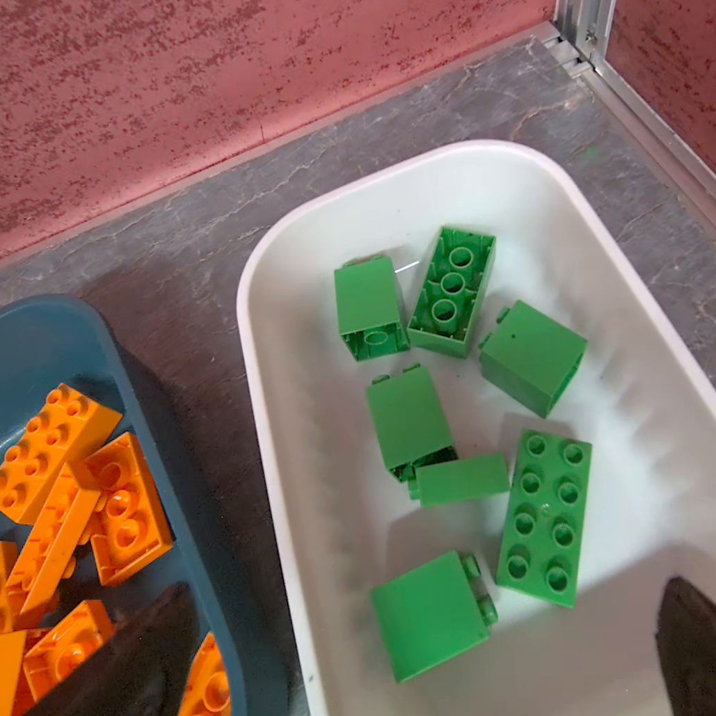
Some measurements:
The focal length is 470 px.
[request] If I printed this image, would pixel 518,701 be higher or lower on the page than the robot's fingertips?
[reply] lower
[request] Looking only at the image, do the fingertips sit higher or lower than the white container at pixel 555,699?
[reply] higher
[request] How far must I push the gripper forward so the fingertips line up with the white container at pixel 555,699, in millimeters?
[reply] 46 mm
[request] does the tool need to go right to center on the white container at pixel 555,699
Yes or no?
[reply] yes
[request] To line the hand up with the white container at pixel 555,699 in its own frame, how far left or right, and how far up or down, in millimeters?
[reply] right 56 mm, then down 117 mm
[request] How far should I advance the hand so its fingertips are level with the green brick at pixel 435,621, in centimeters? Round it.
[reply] 5 cm
